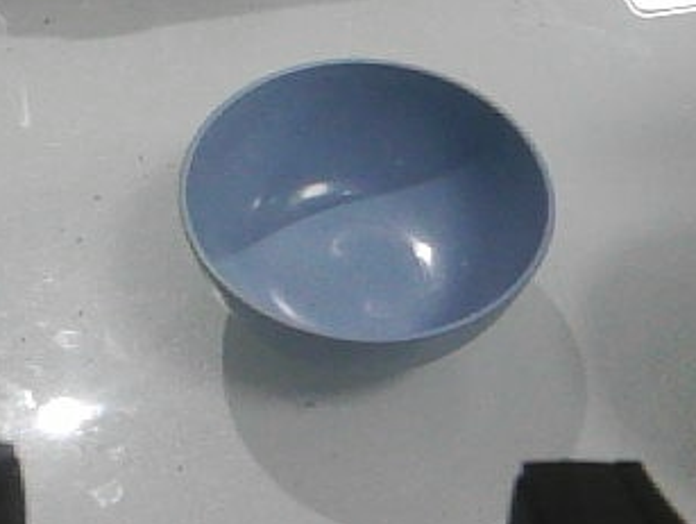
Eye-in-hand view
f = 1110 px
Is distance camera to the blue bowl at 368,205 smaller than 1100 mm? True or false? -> true
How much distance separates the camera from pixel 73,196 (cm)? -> Roughly 46.5 cm from the viewpoint.
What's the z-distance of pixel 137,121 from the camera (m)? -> It's roughly 0.493 m from the lens.
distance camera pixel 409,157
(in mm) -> Maybe 457 mm.
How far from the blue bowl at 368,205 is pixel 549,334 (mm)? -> Close to 90 mm.
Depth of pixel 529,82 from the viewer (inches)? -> Depth: 20.4 in.
